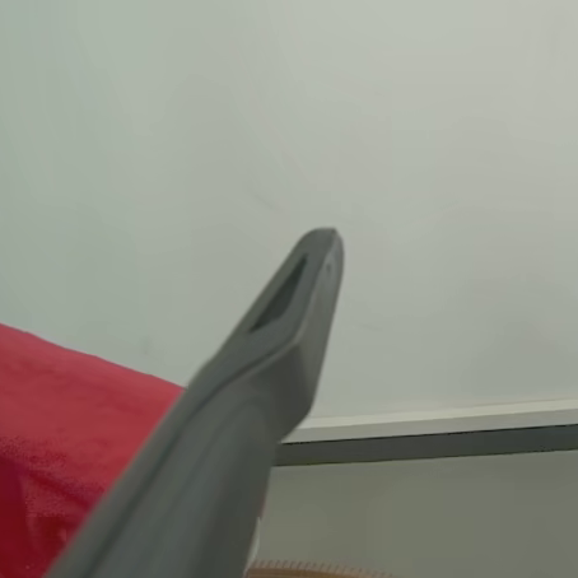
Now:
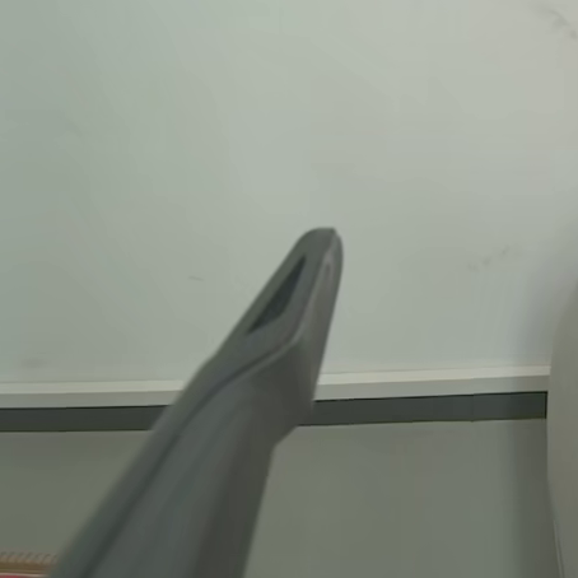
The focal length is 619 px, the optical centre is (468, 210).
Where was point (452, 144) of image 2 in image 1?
out of view
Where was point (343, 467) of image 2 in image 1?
[507, 493]
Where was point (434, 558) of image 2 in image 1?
out of view
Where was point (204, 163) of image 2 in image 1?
[376, 221]
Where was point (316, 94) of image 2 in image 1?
[468, 154]
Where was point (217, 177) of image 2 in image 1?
[387, 232]
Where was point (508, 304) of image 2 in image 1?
out of view
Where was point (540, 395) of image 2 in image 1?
out of view
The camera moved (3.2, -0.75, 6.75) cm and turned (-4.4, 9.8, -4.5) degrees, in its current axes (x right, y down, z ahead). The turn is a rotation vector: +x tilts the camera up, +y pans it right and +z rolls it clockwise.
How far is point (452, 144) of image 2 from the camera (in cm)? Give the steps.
In image 1: out of view, so can't triangulate
Depth by eye ≈ 54.3 cm
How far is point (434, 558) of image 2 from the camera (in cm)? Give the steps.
In image 1: out of view, so can't triangulate
Depth by eye ≈ 56.7 cm
